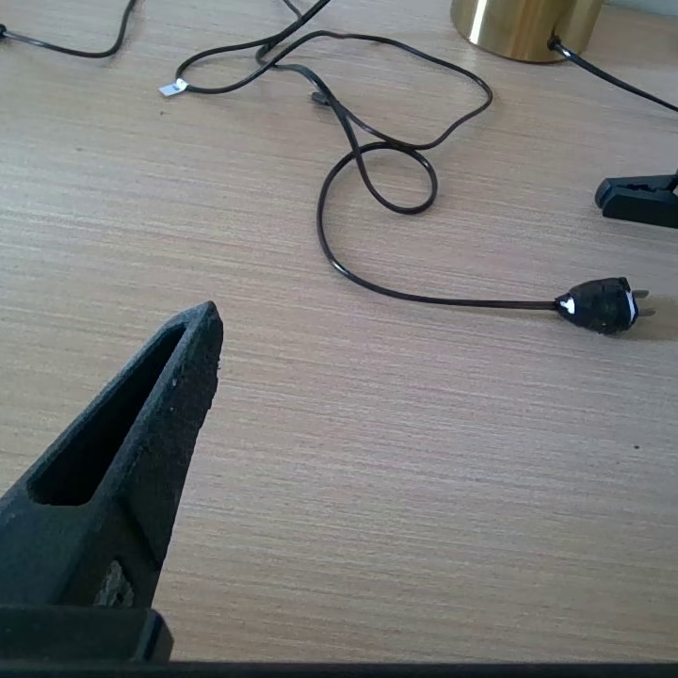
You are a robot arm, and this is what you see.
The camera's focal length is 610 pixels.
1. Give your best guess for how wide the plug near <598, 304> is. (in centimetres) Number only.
3
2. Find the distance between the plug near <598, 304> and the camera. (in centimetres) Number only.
37
